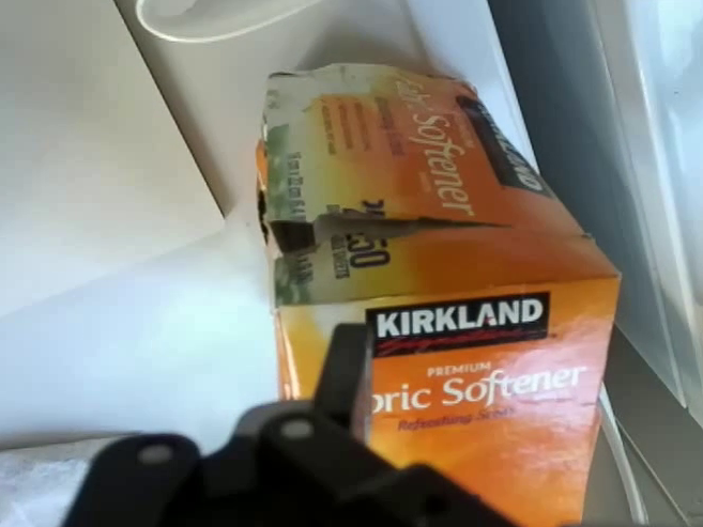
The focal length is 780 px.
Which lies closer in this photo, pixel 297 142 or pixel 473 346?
pixel 473 346

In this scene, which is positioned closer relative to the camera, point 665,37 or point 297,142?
point 297,142

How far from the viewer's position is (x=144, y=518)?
9.7 centimetres

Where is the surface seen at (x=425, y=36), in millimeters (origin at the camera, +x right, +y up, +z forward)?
(36, 108, 371)

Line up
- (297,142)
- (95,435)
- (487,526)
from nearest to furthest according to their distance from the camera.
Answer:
(487,526), (297,142), (95,435)

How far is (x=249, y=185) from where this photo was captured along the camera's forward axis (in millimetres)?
393

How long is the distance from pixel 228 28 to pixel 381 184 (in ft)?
0.241

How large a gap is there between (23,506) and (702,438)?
54.0 cm

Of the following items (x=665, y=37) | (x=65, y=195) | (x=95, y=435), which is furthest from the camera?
(x=95, y=435)

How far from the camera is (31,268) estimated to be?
389 millimetres

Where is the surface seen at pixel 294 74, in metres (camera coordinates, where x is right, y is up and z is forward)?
(-0.024, 0.083, 0.347)

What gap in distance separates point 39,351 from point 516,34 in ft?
1.020

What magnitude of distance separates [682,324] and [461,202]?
34.6 centimetres

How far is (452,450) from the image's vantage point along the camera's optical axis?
25.8cm

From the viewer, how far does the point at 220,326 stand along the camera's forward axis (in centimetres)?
43.2

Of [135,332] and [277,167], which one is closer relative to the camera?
[277,167]

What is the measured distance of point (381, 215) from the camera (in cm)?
24.2

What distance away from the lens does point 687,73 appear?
1.358 feet

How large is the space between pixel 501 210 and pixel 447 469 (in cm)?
8.9

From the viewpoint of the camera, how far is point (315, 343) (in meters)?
0.228

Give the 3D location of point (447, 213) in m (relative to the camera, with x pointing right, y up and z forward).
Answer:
(0.031, 0.016, 0.248)

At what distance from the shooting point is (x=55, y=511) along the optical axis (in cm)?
43.6

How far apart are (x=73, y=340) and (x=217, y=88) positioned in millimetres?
153
